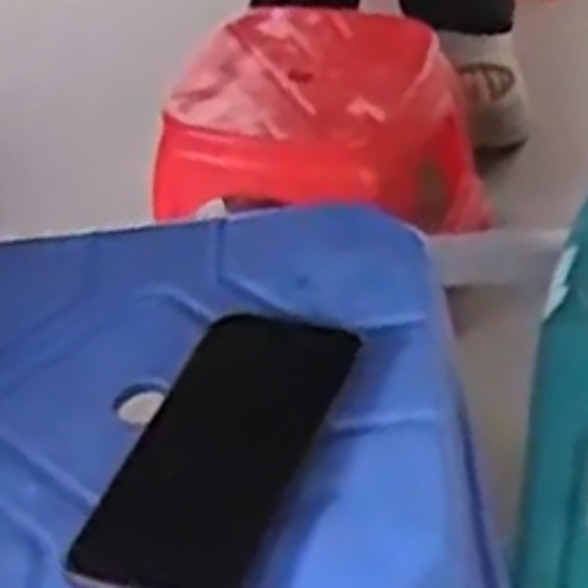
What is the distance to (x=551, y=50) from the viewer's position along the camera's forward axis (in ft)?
5.512

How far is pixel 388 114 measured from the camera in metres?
1.220

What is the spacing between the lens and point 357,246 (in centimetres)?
72.8

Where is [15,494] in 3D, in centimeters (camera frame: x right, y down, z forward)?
(-11.8, 8.5, 63.3)

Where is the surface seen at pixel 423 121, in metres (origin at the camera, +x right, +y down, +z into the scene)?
(0.111, -0.147, 1.272)

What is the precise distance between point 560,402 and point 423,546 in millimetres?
390

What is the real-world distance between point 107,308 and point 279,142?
0.528m

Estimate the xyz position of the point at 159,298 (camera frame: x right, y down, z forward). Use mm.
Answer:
(-64, 2, 714)

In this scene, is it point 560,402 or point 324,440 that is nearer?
point 324,440

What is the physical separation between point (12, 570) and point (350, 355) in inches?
6.79

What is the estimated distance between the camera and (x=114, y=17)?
1903 mm

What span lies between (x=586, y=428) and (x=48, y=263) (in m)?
0.378

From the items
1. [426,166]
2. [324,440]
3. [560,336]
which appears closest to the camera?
[324,440]

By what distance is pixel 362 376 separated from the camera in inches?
25.59

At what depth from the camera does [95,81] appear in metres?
1.965

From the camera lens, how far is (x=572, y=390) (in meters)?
0.938

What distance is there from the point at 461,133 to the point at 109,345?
690 mm

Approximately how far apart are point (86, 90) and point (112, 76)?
0.041m

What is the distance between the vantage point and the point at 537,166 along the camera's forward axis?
1.694 metres

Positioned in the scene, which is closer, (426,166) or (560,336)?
(560,336)

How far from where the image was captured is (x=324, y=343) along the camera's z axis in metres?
0.664

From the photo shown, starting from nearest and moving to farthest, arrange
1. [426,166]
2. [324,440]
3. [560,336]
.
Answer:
[324,440] → [560,336] → [426,166]
